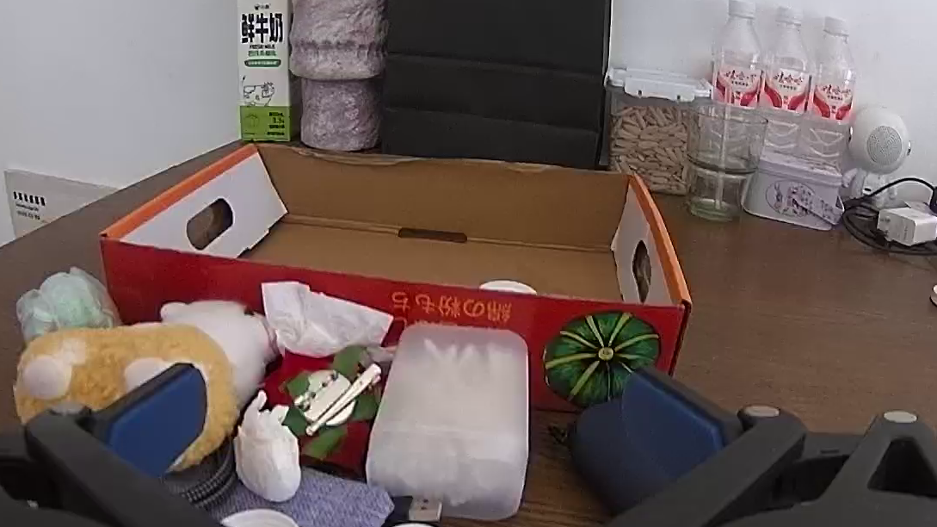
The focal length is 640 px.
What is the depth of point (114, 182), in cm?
112.3
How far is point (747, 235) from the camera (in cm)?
57.2
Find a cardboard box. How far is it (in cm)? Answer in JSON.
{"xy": [408, 233], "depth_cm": 55.2}
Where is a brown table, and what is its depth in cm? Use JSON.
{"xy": [802, 354], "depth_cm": 37.2}
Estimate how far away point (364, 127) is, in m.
0.812
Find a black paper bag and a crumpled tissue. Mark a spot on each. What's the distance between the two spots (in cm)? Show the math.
Black paper bag: at (502, 26), depth ~ 68.4 cm
Crumpled tissue: at (322, 319), depth ~ 30.8 cm
Gap across the image ~ 29.7 cm
Depth gap = 68.4 - 30.8 = 37.6 cm
Total distance = sqrt(gap across the image**2 + depth gap**2) = sqrt(29.7**2 + 37.6**2) = 47.9 cm
